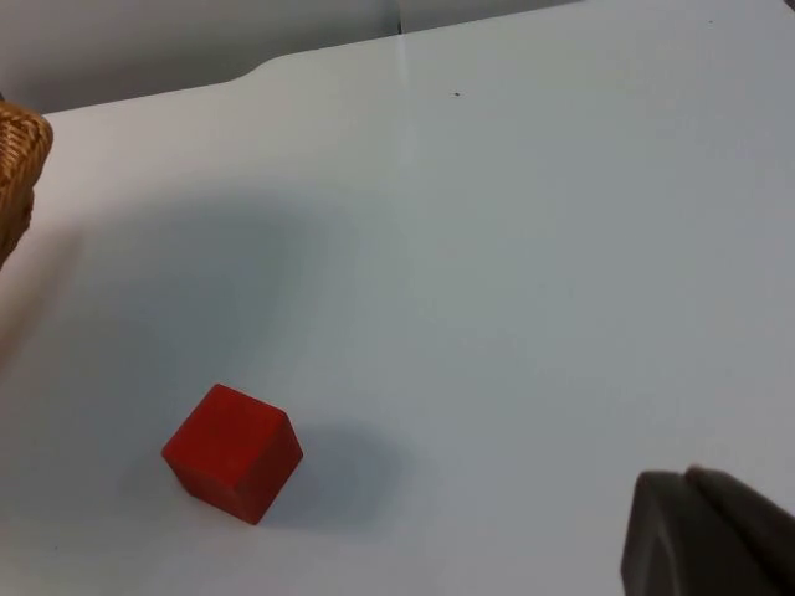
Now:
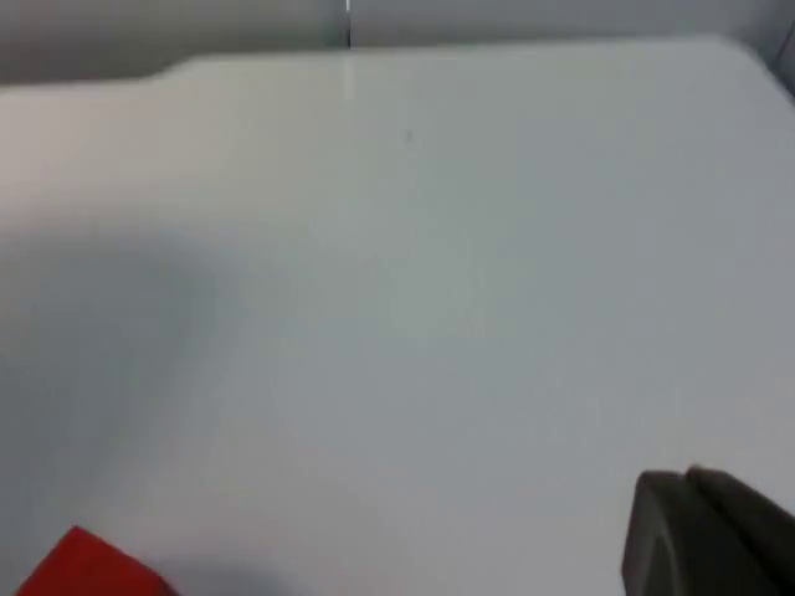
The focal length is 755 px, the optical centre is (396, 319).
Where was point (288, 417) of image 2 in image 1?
[371, 329]
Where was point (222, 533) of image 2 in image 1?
[327, 408]
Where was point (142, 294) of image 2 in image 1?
[250, 260]
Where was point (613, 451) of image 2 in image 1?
[636, 326]
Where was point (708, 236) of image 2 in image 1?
[707, 171]
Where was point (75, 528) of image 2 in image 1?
[218, 385]
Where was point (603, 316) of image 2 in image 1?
[621, 235]
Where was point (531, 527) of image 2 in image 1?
[572, 383]
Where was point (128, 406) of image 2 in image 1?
[247, 333]
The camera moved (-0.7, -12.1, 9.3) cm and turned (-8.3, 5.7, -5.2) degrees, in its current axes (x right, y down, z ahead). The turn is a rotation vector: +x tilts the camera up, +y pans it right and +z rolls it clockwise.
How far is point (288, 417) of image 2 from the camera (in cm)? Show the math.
Same point in image 1: (371, 329)
Lens distortion: small
With the camera's turn undone = (371, 329) rotated by (8.3, -5.7, 5.2) degrees = (299, 213)
Parallax in y = 213 - 417 = -204 px
Pixels from centre = 213 - 319 = -106 px
Depth = (focal length * move down - pixels from centre * move ahead) / parallax = (755 * (-12.1) - (-106) * 9.3) / (-204) = (-9135.5 - (-985.8)) / (-204) = -8149.7 / (-204) = 39.9 cm
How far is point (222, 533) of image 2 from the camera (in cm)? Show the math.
Same point in image 1: (327, 408)
Lens distortion: small
With the camera's turn undone = (327, 408) rotated by (8.3, -5.7, 5.2) degrees = (248, 289)
Parallax in y = 289 - 533 = -244 px
Pixels from centre = 289 - 319 = -30 px
Depth = (focal length * move down - pixels from centre * move ahead) / parallax = (755 * (-12.1) - (-30) * 9.3) / (-244) = (-9135.5 - (-279)) / (-244) = -8856.5 / (-244) = 36.3 cm
